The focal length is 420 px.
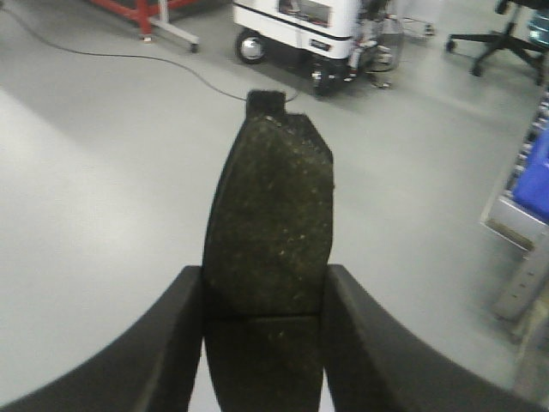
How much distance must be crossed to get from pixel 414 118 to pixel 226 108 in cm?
95.5

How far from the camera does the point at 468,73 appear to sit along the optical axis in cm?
258.8

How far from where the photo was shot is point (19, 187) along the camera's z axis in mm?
1564

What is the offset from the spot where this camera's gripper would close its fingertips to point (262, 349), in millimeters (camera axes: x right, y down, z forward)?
(-1, 16, 1)

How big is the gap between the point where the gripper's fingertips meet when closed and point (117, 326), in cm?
119.3

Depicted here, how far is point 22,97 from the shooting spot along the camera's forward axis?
6.645 ft

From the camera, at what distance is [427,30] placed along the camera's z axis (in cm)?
306.7

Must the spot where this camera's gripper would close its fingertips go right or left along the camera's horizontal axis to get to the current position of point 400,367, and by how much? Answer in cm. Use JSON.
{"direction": "right", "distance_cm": 2.3}

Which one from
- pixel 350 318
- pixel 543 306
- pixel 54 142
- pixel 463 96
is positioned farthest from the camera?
pixel 463 96

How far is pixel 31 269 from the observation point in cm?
130.5

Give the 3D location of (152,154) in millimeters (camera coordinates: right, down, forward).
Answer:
(-466, -135, 1759)

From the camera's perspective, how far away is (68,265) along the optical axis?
1.32 m

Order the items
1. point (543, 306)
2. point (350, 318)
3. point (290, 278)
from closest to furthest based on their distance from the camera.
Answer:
point (350, 318) < point (290, 278) < point (543, 306)

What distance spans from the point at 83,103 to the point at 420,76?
6.127ft

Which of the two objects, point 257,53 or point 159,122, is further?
point 257,53

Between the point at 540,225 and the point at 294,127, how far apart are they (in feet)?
3.97

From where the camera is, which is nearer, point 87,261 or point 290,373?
point 290,373

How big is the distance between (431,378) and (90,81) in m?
2.37

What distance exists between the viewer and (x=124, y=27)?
8.889 feet

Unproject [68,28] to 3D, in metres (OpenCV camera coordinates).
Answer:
(-1.218, -0.986, 2.647)

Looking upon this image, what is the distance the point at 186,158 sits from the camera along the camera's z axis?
1753 mm

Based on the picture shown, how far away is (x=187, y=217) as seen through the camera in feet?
4.93

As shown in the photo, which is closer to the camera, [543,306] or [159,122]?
[543,306]

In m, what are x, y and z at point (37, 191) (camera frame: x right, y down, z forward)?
(-0.828, 0.016, 1.554)

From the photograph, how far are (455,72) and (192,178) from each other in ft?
6.04

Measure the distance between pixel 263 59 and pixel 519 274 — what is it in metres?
1.74

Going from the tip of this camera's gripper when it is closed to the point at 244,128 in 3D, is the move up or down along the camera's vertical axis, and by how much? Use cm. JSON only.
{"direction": "up", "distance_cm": 4.6}
